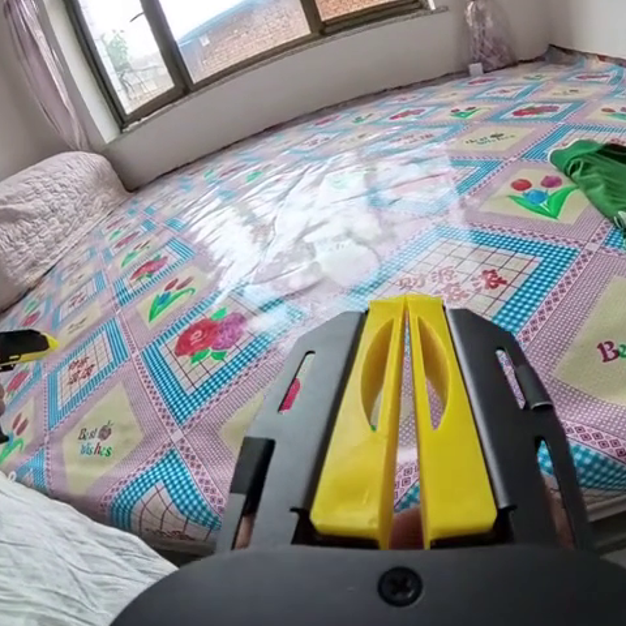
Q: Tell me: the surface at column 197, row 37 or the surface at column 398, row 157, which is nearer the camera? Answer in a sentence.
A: Of the surface at column 398, row 157 and the surface at column 197, row 37, the one nearer the lens is the surface at column 398, row 157.
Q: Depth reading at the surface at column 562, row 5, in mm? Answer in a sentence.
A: From the viewpoint of this photo, the surface at column 562, row 5 is 1139 mm away.
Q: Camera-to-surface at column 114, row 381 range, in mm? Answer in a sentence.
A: In this image, the depth of the surface at column 114, row 381 is roughly 668 mm.
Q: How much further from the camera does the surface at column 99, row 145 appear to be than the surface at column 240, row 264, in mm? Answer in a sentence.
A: The depth gap between the surface at column 240, row 264 and the farther surface at column 99, row 145 is 1359 mm.
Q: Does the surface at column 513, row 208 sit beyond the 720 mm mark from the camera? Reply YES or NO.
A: NO
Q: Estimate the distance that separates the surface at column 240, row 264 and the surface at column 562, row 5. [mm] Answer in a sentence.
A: Measured in 3D, the distance from the surface at column 240, row 264 to the surface at column 562, row 5 is 1982 mm.
